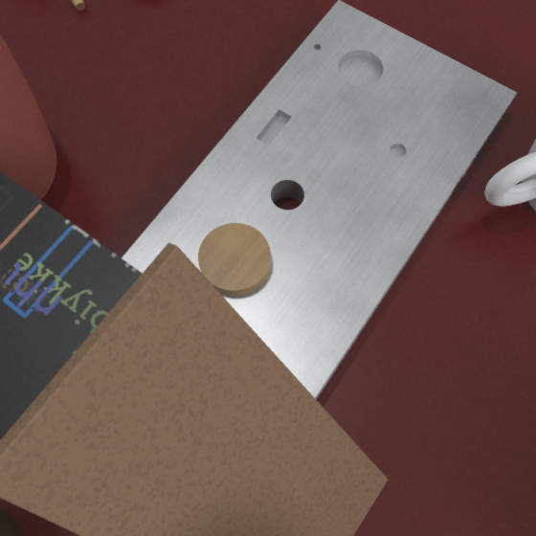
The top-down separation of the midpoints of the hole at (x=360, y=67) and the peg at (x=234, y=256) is 5.4 inches.
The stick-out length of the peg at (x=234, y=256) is 0.3 inches.
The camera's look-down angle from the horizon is 69°.
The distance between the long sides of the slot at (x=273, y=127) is 0.3 inches.
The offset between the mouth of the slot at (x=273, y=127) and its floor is 0.2 inches.
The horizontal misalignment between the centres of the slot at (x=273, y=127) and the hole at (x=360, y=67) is 2.5 inches.
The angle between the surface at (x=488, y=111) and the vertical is 90°.
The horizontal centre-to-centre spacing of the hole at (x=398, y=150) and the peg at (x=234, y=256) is 4.2 inches.
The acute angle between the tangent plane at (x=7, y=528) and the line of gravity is 3°.
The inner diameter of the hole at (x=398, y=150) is 0.3 inches.
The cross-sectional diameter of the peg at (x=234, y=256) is 1.4 inches.
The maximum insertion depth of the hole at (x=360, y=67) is 0.2 inches.
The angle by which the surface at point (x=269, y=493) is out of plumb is 35°.
